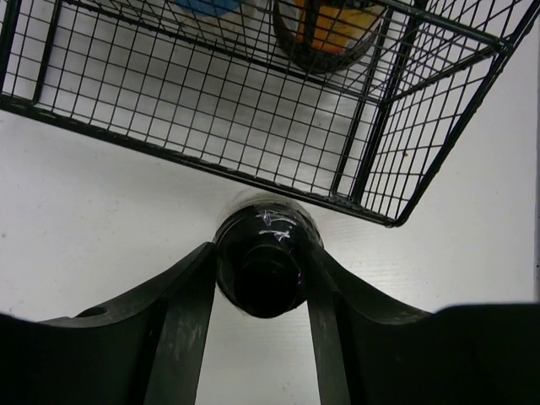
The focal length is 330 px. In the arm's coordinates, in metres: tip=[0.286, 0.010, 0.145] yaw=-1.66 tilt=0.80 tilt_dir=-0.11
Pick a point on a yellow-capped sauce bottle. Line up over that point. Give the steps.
Yellow-capped sauce bottle: at (325, 35)
Going straight down, the gripper lands at: (260, 248)
Gap right in the image ≈ 0.035 m
Gap up in the image ≈ 0.105 m
Image right, in the arm's axes = (cos(yaw), sin(yaw)) = (cos(-1.66), sin(-1.66)) = (-0.089, -0.996)
Image up, in the arm's axes = (-sin(yaw), cos(yaw)) = (0.996, -0.089)
Move = gap right · image right + gap up · image up = 0.035 · (-0.089, -0.996) + 0.105 · (0.996, -0.089) = (0.101, -0.044) m
Goal = tip + move = (0.286, 0.010) + (0.101, -0.044) = (0.387, -0.034) m
Length of the move = √(0.101² + (-0.044)²) = 0.110 m
Lined up before the move (within 0.02 m)? 0.110 ≥ 0.02, so no
